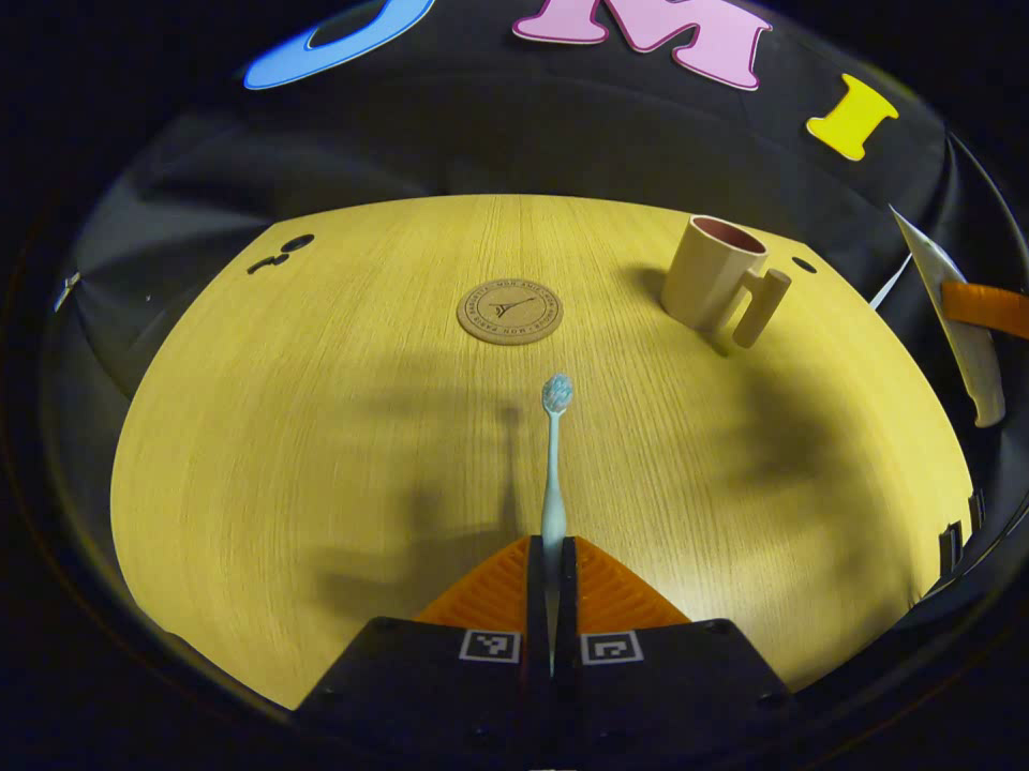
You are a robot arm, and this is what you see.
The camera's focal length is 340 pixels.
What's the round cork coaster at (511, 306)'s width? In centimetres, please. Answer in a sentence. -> The round cork coaster at (511, 306) has a width of 8.6 cm.
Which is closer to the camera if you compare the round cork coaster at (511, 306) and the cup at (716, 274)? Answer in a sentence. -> Between the round cork coaster at (511, 306) and the cup at (716, 274), the one more in the foreground is the cup.
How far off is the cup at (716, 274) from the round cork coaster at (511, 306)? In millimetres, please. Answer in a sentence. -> The estimated distance from the cup at (716, 274) to the round cork coaster at (511, 306) is 170 mm.
